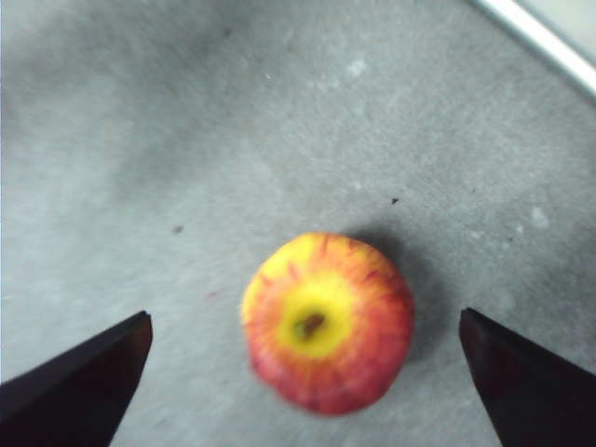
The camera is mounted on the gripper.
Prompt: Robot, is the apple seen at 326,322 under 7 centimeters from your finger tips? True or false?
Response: True.

